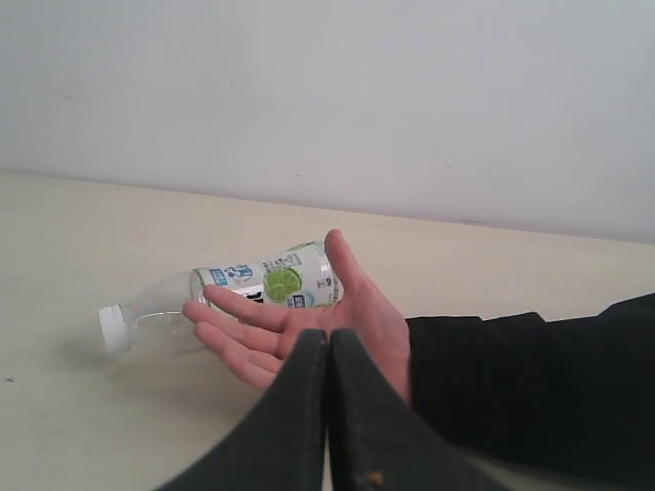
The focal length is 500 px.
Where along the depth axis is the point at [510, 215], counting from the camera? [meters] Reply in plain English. The distance between the camera and the point at [510, 215] comes out to 0.715 m.
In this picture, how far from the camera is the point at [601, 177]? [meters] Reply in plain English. The z-distance from the camera to the point at [601, 177] is 0.671 m.
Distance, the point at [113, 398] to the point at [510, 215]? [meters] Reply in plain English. Measured point to point, the point at [113, 398] and the point at [510, 215] are 0.551 m apart.
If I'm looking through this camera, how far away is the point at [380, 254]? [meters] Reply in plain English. The image puts the point at [380, 254] at a depth of 0.623 m.
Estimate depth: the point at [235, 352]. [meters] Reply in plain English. The depth at the point at [235, 352] is 0.327 m.
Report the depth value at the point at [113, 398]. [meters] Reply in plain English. From the lens, the point at [113, 398] is about 0.406 m away.
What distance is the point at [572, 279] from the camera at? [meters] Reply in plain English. The camera sees the point at [572, 279] at a depth of 0.599 m.
